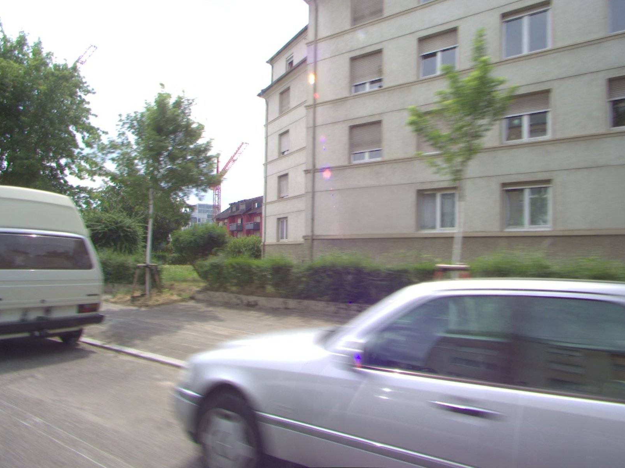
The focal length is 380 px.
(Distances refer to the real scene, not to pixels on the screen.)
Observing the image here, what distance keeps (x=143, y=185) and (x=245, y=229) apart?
68302 millimetres

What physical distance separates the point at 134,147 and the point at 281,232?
1689 centimetres

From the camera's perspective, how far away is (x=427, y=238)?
48.9 ft

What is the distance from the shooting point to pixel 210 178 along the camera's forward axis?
11.1 metres

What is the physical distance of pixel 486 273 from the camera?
7116mm

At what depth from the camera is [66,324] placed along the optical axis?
612cm

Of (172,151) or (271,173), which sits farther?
(271,173)

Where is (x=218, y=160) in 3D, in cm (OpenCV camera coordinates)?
(-264, -199, 1110)

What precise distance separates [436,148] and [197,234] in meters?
11.3

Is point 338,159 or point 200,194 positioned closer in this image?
point 200,194

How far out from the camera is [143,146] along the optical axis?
10.2 meters

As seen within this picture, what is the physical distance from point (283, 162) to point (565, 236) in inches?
774

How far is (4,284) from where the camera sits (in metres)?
5.58

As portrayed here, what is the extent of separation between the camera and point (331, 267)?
913 centimetres

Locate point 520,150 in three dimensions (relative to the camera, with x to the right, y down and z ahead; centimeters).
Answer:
(732, -282, 1312)

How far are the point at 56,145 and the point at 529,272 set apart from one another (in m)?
18.2

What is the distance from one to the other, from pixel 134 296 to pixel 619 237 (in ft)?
49.1

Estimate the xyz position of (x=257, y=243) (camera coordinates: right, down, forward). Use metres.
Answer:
(-4.57, 0.74, 32.46)

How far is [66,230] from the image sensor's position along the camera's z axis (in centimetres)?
655

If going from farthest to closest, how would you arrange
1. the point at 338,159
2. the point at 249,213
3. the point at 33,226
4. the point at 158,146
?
the point at 249,213
the point at 338,159
the point at 158,146
the point at 33,226

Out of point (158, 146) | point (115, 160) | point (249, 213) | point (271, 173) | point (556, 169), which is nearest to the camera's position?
point (158, 146)

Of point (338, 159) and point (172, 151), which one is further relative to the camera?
point (338, 159)

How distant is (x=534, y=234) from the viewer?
12.6m
